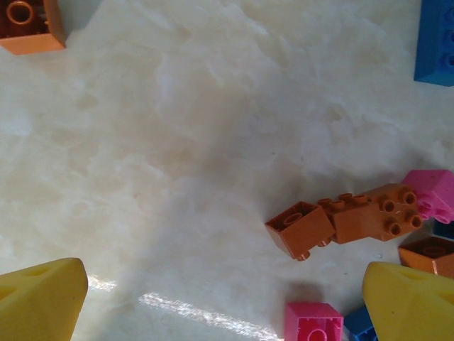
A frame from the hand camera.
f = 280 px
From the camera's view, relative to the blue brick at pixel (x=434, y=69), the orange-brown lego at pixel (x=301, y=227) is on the left.
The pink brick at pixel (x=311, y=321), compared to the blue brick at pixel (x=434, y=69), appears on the left side in the image.
